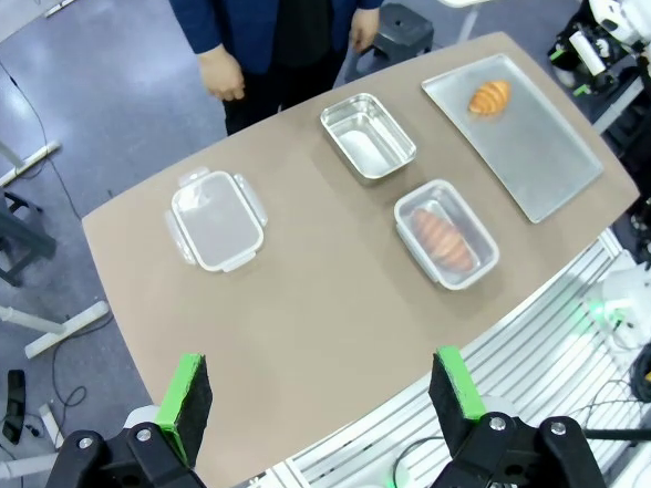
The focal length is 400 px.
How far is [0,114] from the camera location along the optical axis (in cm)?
189.8

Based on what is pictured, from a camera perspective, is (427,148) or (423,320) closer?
(423,320)

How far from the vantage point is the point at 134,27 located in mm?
2146

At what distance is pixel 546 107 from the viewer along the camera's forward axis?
0.881 m

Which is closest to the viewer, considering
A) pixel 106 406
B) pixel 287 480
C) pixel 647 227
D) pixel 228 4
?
pixel 228 4

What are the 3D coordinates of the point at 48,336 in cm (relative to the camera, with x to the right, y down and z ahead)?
(-123.8, 41.2, 146.2)

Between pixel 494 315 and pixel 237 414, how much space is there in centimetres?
49.3

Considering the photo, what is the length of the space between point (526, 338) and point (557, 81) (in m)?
2.072

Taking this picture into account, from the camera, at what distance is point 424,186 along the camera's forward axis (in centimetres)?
71.6

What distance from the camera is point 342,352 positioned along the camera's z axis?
0.666m

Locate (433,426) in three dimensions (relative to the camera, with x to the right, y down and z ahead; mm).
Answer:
(225, 377, 754)

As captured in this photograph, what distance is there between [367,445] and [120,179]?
1.653 meters

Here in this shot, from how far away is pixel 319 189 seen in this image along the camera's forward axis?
30.28 inches

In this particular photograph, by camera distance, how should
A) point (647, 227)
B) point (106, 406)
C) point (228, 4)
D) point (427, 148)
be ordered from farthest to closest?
point (647, 227), point (106, 406), point (427, 148), point (228, 4)

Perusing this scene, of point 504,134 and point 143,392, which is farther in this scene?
point 143,392

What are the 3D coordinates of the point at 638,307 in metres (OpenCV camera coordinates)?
(0.743, 0.146, 0.741)

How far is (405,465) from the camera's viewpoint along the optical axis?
71.8 cm

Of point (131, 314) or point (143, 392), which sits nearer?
point (131, 314)

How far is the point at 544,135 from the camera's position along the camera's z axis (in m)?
0.848

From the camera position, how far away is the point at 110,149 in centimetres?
181.9

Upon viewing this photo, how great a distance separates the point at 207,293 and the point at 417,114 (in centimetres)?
58.0

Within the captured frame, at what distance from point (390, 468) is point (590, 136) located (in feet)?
3.072

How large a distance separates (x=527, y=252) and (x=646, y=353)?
1.689ft
